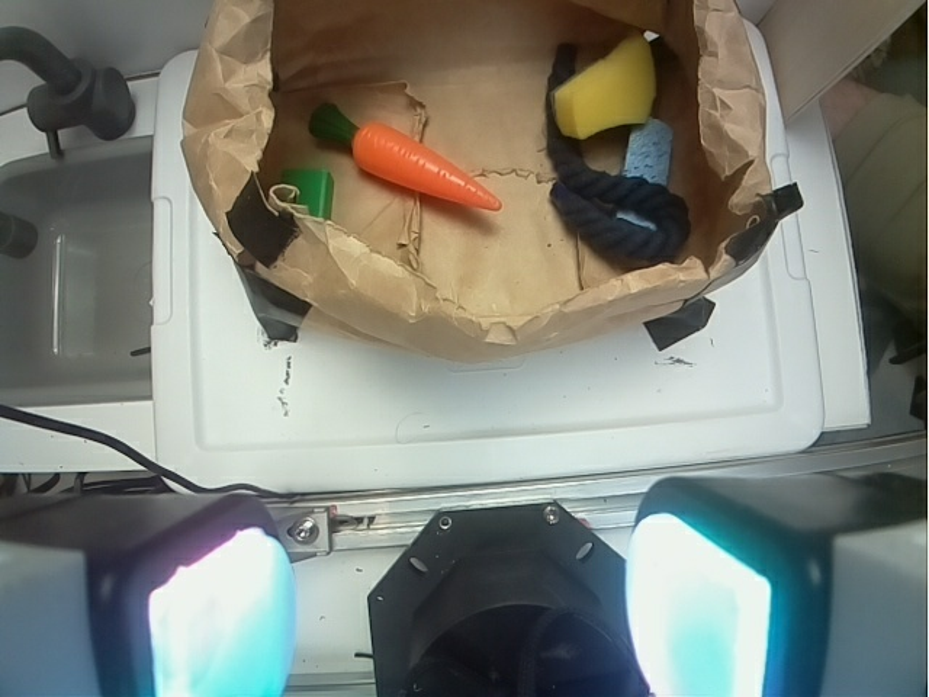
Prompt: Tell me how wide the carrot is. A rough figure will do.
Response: approximately 1 inch

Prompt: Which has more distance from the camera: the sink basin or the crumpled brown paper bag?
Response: the sink basin

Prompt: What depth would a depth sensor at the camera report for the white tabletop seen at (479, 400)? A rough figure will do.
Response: approximately 12 inches

